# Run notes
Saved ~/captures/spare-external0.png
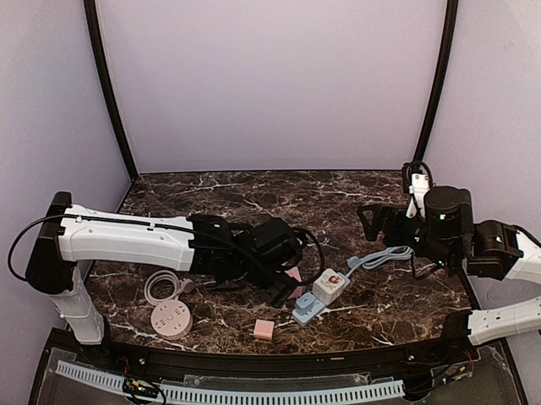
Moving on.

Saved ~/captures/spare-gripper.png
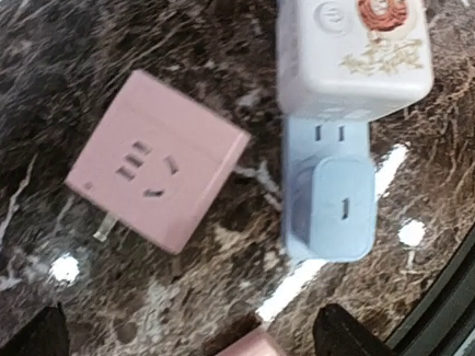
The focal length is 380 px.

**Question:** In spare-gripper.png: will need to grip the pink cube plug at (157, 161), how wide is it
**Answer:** 58 millimeters

